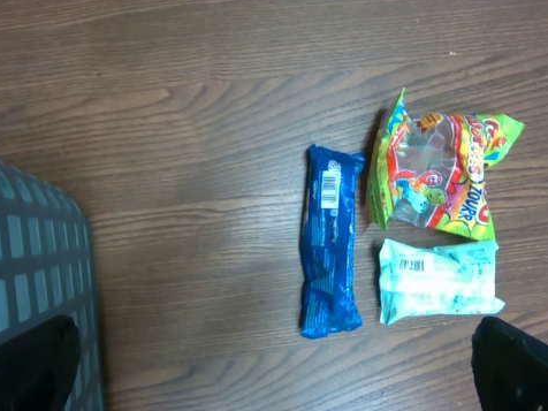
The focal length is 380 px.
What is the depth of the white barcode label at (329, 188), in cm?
37.0
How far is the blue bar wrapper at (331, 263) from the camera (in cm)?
37.0
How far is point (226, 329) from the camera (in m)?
0.377
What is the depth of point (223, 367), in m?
0.375
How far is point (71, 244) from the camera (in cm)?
31.0
